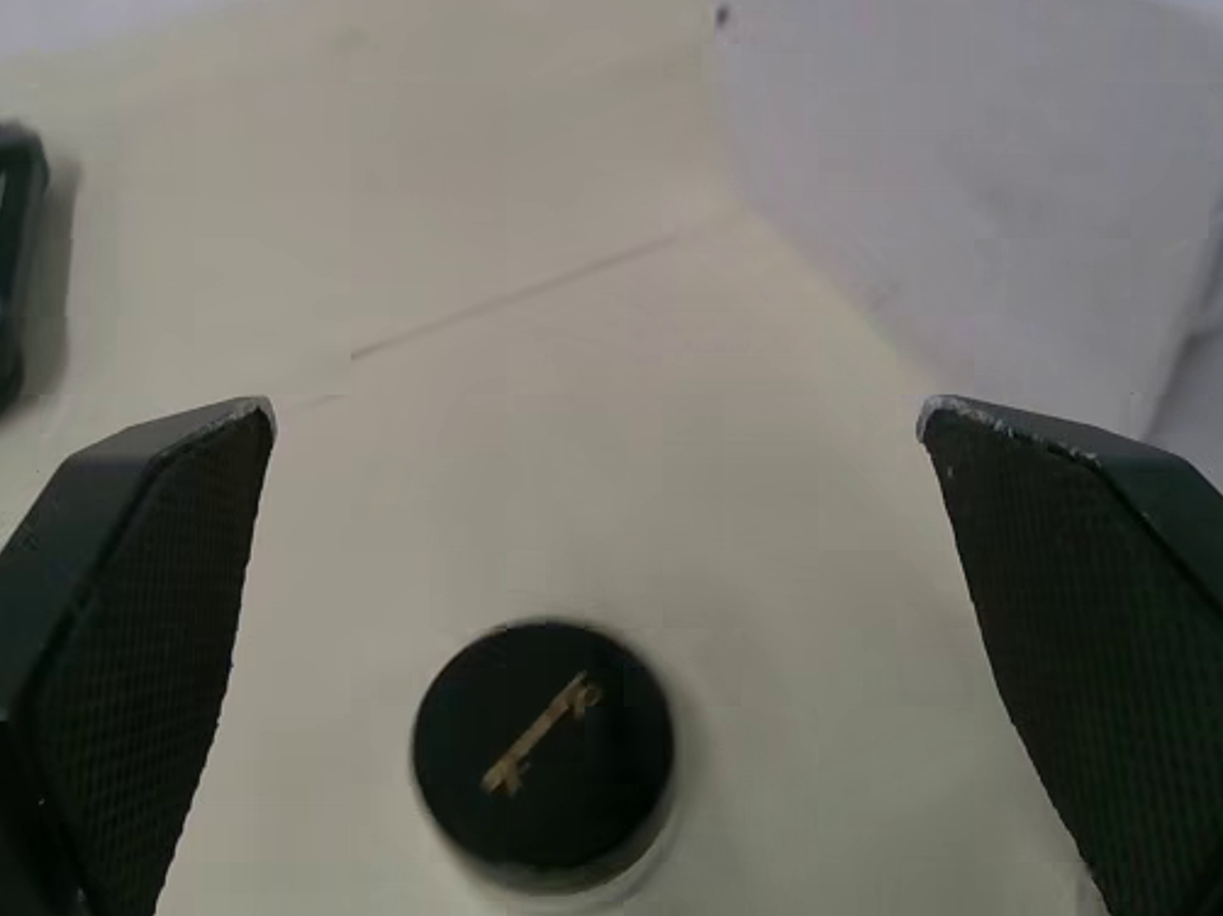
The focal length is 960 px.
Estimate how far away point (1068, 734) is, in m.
0.07
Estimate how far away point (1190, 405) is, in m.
0.20
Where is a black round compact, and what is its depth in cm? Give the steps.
Pixel: (542, 727)
Opposite edges: (543, 622), (543, 892)
Size in pixels = 892 - 622 = 270 px
True size ≈ 5.1 cm
Depth = focal length × true size / size in pixels = 960 × 5.1 / 270 = 18.1 cm
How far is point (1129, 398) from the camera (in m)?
0.20
